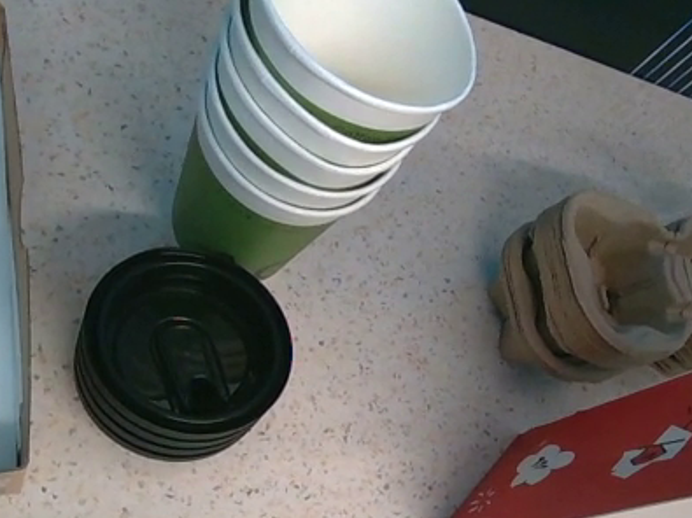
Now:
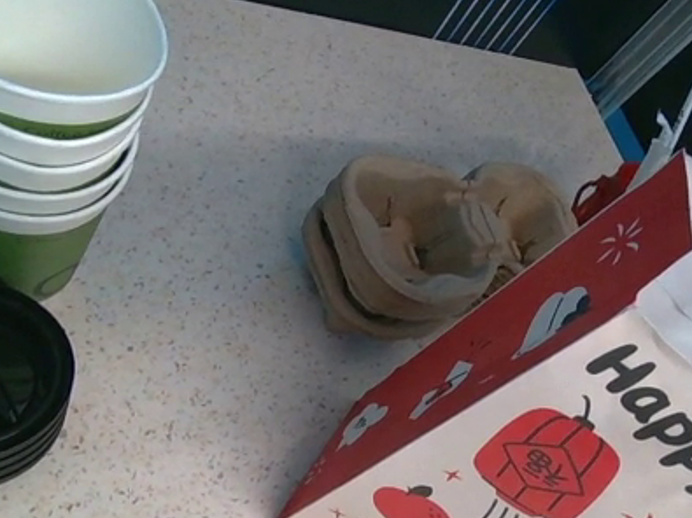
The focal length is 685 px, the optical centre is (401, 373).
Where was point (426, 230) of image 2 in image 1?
[622, 275]
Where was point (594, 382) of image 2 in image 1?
out of view
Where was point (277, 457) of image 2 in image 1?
[440, 478]
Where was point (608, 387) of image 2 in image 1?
out of view
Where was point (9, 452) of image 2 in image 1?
[226, 434]
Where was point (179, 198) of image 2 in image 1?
[382, 200]
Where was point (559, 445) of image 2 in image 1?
out of view
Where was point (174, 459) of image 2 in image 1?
[347, 461]
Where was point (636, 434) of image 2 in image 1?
out of view
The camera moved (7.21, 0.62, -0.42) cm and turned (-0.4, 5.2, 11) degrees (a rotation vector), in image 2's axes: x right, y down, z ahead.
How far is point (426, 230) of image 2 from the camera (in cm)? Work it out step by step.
Match in image 1: (622, 275)
Lens distortion: small
Without the rotation = (622, 275) rotated by (0.4, -5.2, -11) degrees = (533, 239)
Shift in x = 533 − 426 = 107 px
Pixels from centre = 533 − 401 = 132 px
Depth = (focal length × move right − pixels from centre × move ahead) / shift = (685 × 7.21 − 132 × (-0.42)) / 107 = (4938.85 − (-55.44)) / 107 = 4994.29 / 107 = 46.7 cm
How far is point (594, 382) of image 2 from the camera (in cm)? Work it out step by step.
Match in image 1: out of view, so can't triangulate
Depth ≈ 21.7 cm
